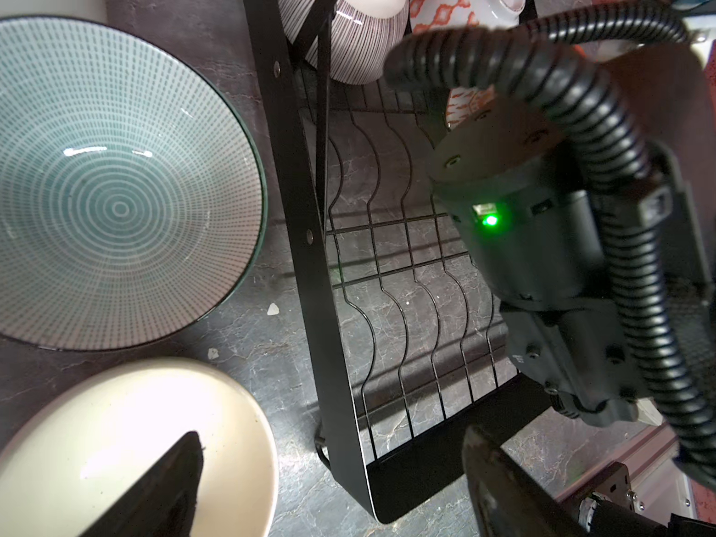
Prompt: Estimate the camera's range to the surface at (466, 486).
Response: 30.3cm.

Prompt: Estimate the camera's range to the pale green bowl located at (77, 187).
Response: 13.1cm.

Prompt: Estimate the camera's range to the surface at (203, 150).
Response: 14.8cm.

